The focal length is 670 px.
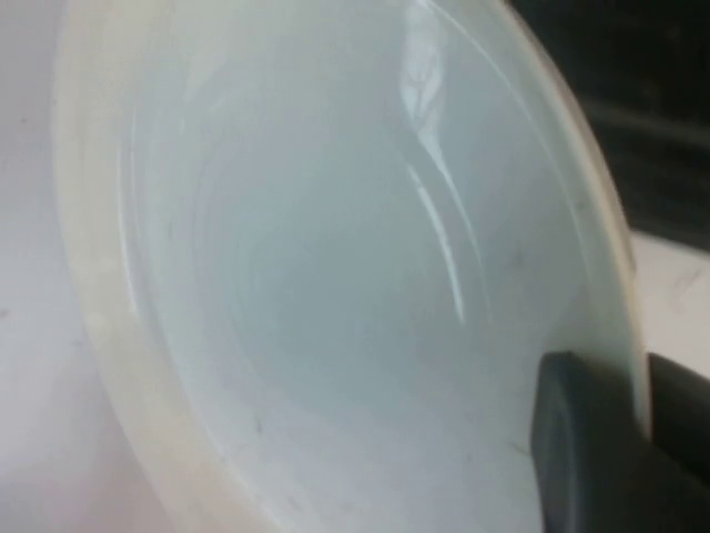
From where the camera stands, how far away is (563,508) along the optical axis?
0.098 m

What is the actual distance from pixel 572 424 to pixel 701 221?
9.96 inches

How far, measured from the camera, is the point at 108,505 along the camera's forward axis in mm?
429

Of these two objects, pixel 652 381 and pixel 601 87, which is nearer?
pixel 652 381

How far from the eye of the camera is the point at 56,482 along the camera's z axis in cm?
45.2

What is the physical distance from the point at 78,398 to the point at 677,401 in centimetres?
43.5

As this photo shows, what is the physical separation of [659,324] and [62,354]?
384 millimetres

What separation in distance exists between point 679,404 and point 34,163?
0.543m

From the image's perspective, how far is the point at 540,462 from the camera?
11.1 cm

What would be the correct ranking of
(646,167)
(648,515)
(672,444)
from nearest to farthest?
1. (648,515)
2. (672,444)
3. (646,167)

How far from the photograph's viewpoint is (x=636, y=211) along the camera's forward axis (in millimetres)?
318

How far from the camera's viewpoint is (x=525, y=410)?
5.85 inches

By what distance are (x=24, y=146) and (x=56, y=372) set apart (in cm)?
19.9

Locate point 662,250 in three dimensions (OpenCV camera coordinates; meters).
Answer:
(0.158, -0.012, 0.338)

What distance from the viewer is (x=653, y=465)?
79 millimetres

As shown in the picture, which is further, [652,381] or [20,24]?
[20,24]

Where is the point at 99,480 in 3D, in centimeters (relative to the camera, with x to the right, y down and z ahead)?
(-16.0, 13.4, 43.7)

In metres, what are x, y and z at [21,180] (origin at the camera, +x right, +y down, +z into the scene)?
(-0.261, -0.075, 0.543)

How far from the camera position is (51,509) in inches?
17.60

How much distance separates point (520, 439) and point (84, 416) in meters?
0.379

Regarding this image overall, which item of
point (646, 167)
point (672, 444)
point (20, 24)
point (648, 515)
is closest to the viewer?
point (648, 515)

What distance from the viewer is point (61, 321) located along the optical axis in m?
0.487
